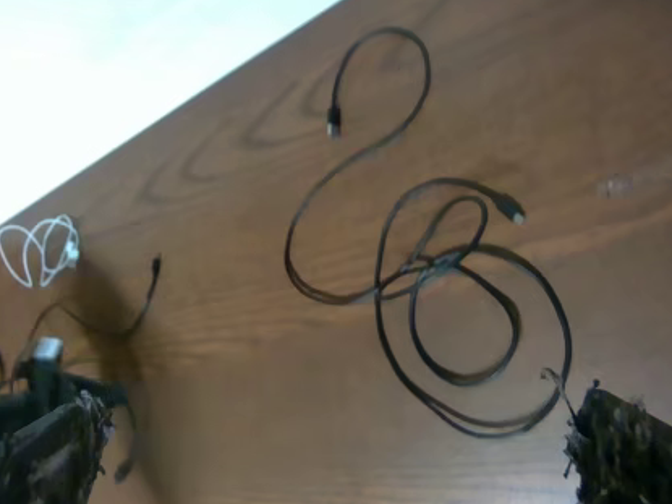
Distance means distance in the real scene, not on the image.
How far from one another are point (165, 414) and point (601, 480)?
653 mm

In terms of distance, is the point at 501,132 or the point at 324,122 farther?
the point at 324,122

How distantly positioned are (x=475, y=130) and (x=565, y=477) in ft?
0.99

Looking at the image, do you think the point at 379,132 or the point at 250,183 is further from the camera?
the point at 250,183

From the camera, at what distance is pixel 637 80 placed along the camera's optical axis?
422 mm

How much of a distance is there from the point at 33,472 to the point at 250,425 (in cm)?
54.0

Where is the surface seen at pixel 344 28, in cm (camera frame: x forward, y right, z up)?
(58.5, 0.9, 24.9)

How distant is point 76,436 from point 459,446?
1.397 feet

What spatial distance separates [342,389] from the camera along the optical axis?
1.727 feet

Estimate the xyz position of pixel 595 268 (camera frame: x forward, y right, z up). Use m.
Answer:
(0.420, 0.204, -0.013)

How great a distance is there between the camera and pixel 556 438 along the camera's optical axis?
0.42m

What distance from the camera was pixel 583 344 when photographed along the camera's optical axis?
41.7 centimetres

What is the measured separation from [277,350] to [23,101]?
1.503ft

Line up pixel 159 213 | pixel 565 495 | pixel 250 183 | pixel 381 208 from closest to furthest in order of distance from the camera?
pixel 565 495 → pixel 381 208 → pixel 250 183 → pixel 159 213

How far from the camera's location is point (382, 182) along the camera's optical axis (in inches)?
21.00

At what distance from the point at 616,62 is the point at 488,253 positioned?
18.4 cm

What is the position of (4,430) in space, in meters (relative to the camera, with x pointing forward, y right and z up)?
(0.561, -0.366, -0.196)

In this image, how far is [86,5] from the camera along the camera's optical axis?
1.761 feet

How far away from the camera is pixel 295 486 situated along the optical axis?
541 mm

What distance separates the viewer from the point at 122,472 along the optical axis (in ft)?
2.26

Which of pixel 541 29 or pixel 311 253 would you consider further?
pixel 311 253

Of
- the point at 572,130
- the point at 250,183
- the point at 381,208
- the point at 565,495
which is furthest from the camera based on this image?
the point at 250,183

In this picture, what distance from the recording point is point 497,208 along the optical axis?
1.529ft
